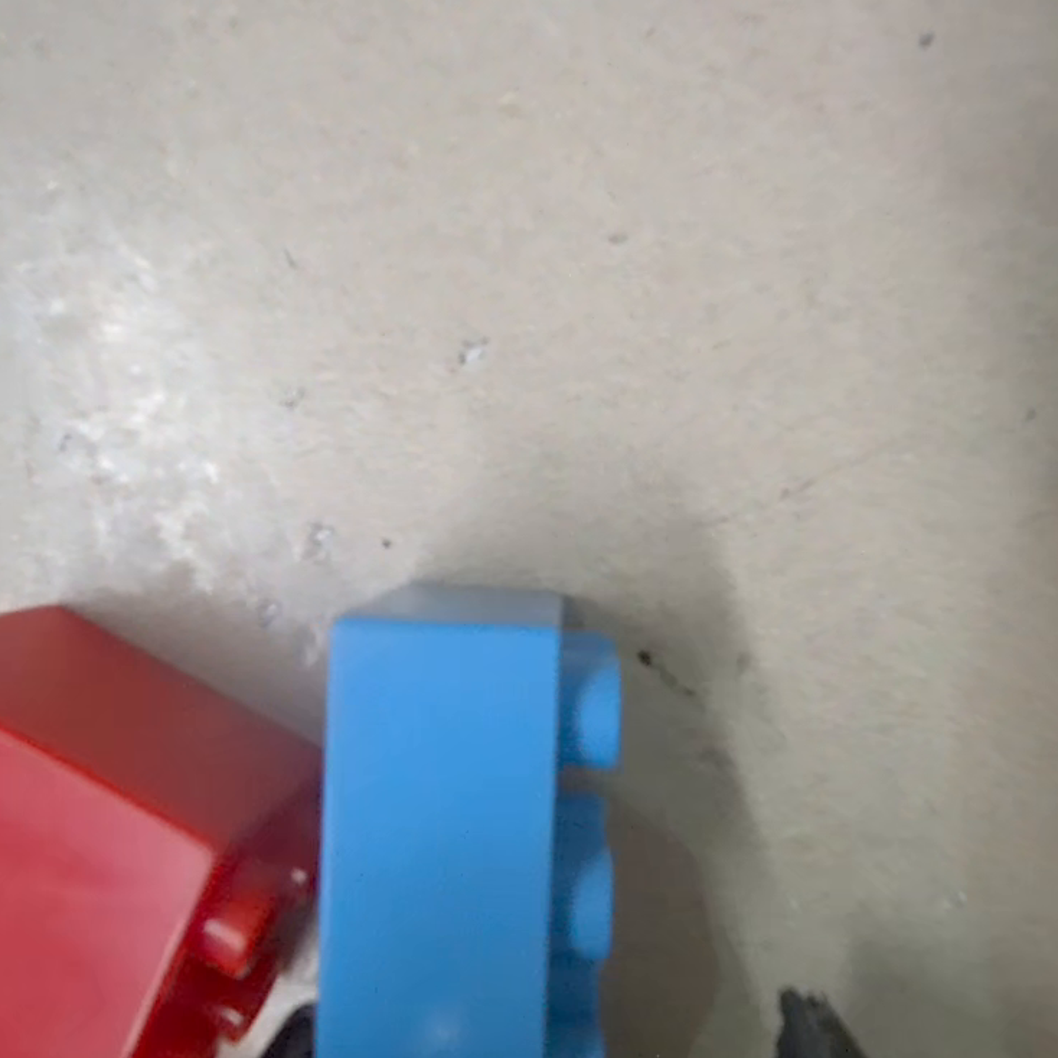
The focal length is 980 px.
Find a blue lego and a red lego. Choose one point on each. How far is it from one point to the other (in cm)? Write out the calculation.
Blue lego: pixel (464, 895), depth ≈ 7.8 cm
Red lego: pixel (32, 871), depth ≈ 8.4 cm
Difference across the image ≈ 3.8 cm
Depth difference = 8.4 - 7.8 = 0.6 cm
Straight-line distance = √(difference across the image² + depth difference²) = √(3.8² + 0.6²) = 3.8 cm
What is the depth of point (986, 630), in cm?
10.7
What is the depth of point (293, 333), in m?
0.113
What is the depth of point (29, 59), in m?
0.115
